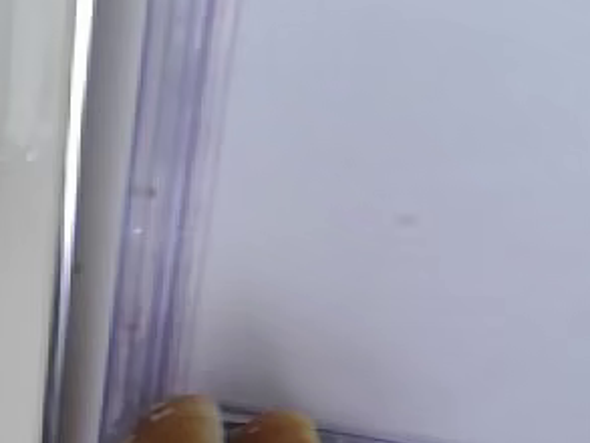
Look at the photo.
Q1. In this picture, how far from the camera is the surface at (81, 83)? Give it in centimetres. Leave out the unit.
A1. 22.8

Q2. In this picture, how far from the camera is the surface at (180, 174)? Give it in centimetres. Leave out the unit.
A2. 23.3

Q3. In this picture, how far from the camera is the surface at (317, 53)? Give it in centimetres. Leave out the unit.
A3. 22.4

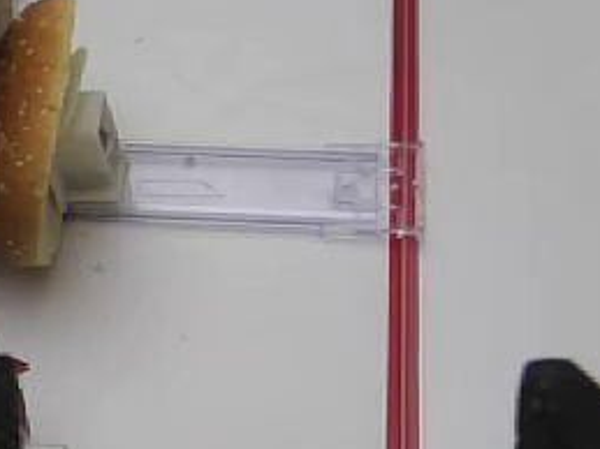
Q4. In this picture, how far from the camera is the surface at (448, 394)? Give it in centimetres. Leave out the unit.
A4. 37.1

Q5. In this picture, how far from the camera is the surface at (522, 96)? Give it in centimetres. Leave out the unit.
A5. 43.7

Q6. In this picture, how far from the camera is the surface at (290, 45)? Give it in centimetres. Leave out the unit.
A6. 45.3

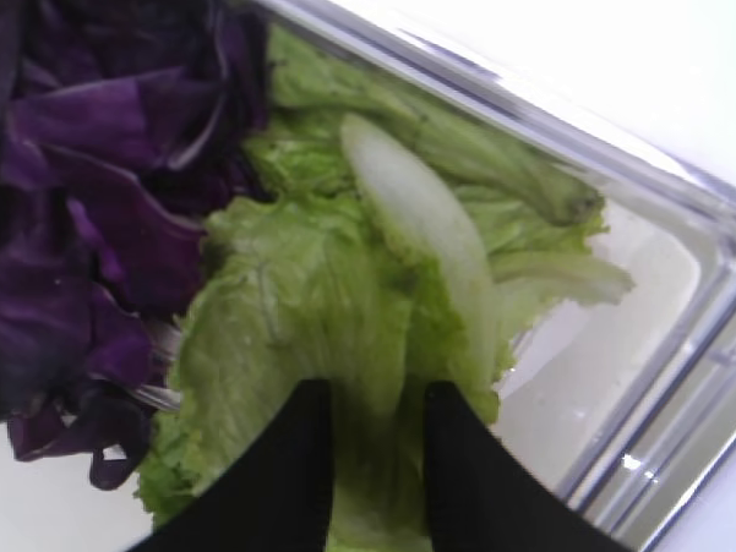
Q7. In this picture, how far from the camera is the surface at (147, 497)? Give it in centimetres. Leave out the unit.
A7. 15.5

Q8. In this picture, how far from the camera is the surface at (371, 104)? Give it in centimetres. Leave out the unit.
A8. 11.2

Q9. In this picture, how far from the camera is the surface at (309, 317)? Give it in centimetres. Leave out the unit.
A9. 11.5

